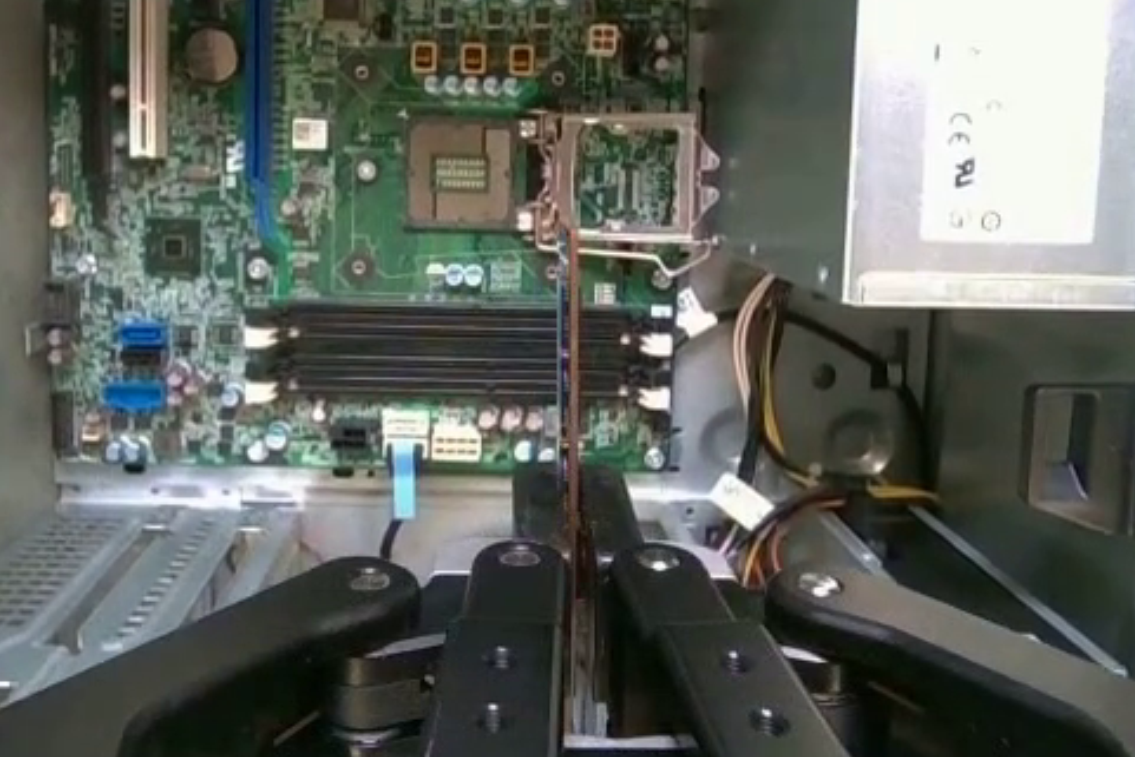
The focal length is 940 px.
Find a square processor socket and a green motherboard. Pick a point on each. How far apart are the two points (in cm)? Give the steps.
Square processor socket: pixel (461, 170), depth: about 36.1 cm
Green motherboard: pixel (336, 170), depth: about 36.1 cm
Gap in the image plane: about 4.8 cm
Depth gap = 36.1 - 36.1 = 0.0 cm
Distance = sqrt(gap in the image plane^2 + depth gap^2) = sqrt(4.8^2 + 0.0^2) = 4.8 cm
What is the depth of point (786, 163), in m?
0.267
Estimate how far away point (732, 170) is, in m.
0.323
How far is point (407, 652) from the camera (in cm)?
10.4
